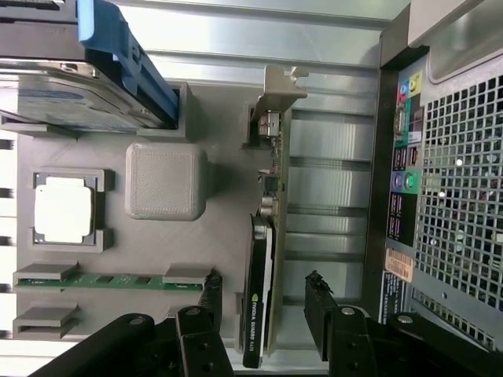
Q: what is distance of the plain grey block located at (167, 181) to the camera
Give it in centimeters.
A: 11.2 centimeters.
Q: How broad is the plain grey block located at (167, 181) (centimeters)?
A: 2.9 centimeters.
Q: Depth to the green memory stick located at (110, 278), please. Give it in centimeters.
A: 24.0 centimeters.
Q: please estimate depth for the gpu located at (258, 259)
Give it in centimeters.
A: 18.0 centimeters.
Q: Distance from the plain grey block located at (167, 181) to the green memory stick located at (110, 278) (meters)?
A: 0.167 meters.
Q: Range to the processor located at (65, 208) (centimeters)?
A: 23.3 centimeters.
